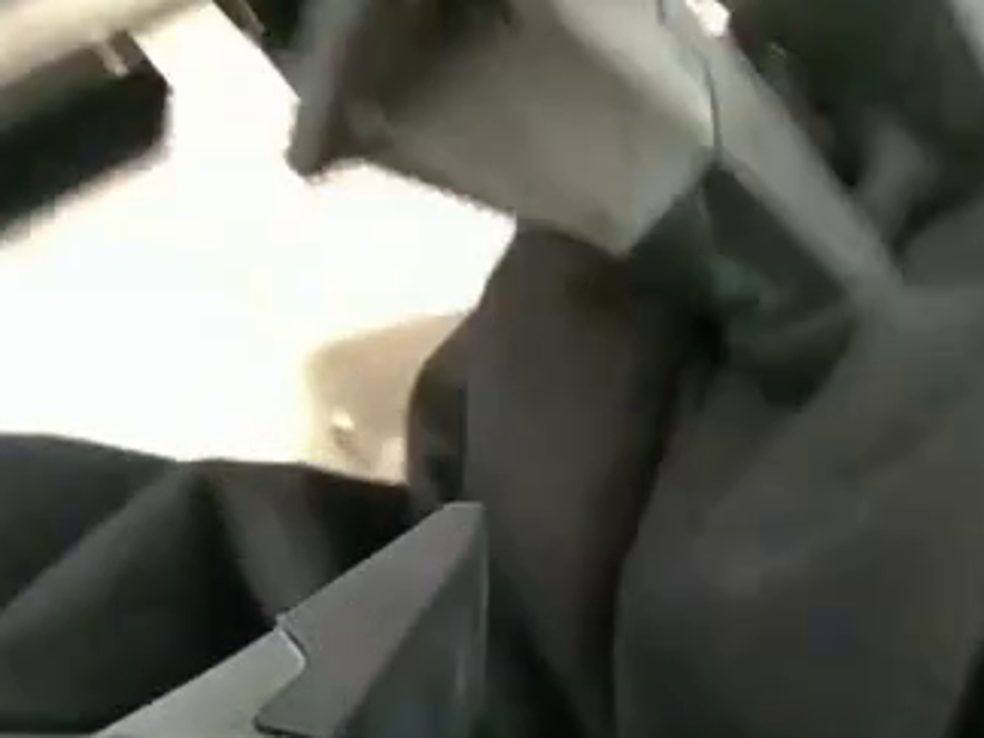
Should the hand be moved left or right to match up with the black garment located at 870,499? right
